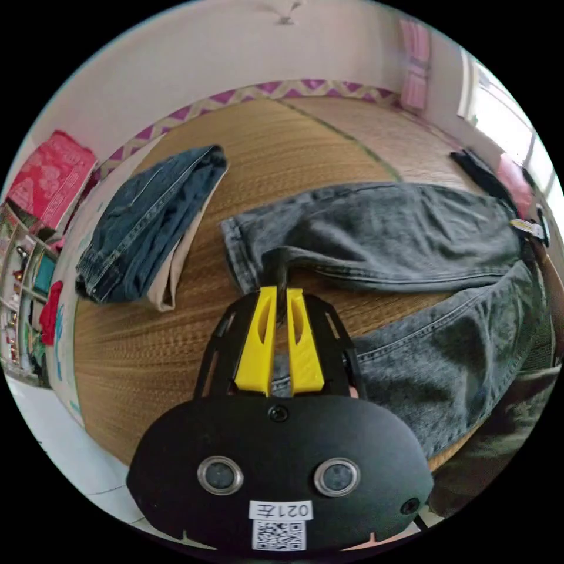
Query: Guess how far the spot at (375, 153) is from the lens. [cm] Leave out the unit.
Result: 41.4
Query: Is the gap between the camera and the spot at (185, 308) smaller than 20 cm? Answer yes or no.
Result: no
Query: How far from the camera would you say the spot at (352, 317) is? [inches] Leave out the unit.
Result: 9.3
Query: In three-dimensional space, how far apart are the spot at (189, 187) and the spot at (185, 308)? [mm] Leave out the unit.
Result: 283
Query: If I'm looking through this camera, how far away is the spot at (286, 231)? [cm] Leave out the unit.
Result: 29.7
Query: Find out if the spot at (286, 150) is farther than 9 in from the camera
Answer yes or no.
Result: yes
